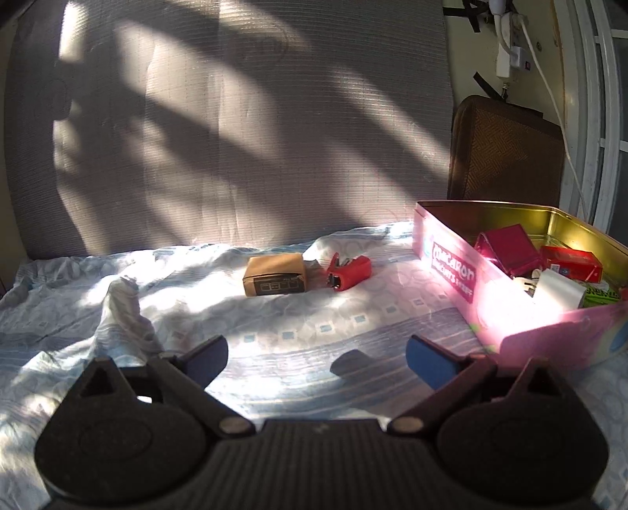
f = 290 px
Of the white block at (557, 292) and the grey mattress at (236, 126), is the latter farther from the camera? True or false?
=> True
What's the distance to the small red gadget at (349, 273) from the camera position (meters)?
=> 0.314 meters
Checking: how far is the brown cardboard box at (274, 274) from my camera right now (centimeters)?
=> 29.8 centimeters
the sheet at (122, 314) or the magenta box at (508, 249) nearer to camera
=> The sheet
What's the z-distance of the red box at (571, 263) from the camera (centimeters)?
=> 25.7 centimeters
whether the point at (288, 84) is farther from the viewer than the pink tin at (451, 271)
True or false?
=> True
